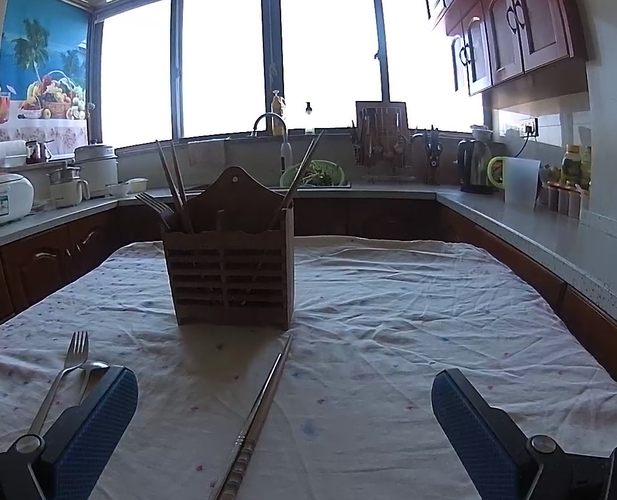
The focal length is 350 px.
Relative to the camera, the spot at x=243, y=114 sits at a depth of 2.08 meters.
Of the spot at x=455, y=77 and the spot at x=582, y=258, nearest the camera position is the spot at x=582, y=258.
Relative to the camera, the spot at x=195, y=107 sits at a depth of 2.10 meters.
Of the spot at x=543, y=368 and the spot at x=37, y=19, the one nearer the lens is the spot at x=543, y=368.
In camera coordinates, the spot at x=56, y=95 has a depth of 1.69 meters.
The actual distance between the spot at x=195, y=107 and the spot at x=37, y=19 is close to 1.30 meters.
